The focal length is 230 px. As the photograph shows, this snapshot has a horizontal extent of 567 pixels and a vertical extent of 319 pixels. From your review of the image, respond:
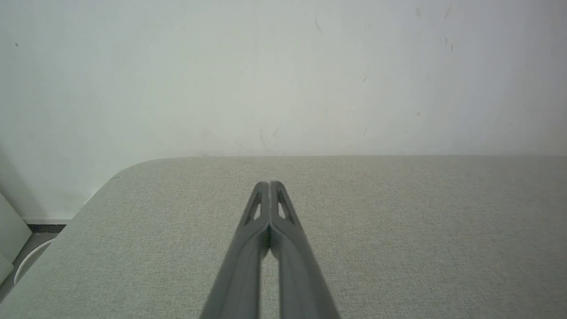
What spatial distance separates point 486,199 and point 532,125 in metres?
0.485

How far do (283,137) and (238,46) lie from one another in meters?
0.236

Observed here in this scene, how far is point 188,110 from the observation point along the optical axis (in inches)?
21.81

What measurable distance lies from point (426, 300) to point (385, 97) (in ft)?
1.477

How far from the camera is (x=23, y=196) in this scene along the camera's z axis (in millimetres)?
673

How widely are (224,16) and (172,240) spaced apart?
41.6cm

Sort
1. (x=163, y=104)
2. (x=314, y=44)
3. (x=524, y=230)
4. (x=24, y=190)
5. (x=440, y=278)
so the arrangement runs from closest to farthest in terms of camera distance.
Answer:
1. (x=440, y=278)
2. (x=524, y=230)
3. (x=314, y=44)
4. (x=163, y=104)
5. (x=24, y=190)

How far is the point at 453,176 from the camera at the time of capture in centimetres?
40.3

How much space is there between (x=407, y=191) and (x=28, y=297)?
1.598 ft

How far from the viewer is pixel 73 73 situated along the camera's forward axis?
0.490 m

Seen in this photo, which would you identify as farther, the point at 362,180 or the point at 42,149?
the point at 42,149

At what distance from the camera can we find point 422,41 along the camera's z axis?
0.494 m

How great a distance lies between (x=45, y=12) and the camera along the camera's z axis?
422 mm

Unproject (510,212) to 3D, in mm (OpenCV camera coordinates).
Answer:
(312, 73, 321)

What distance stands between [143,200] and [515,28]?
2.632ft

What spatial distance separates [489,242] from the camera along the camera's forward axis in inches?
10.82

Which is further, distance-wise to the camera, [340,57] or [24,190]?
[24,190]

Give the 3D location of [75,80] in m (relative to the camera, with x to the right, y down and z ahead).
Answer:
(-0.467, -0.178, 0.498)

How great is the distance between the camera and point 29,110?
527mm

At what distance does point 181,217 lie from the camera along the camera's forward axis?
0.315 m

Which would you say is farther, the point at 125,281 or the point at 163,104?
the point at 163,104

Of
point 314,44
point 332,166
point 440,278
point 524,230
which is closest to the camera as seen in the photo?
point 440,278

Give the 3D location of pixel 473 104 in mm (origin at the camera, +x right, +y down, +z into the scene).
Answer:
(469, -136, 580)
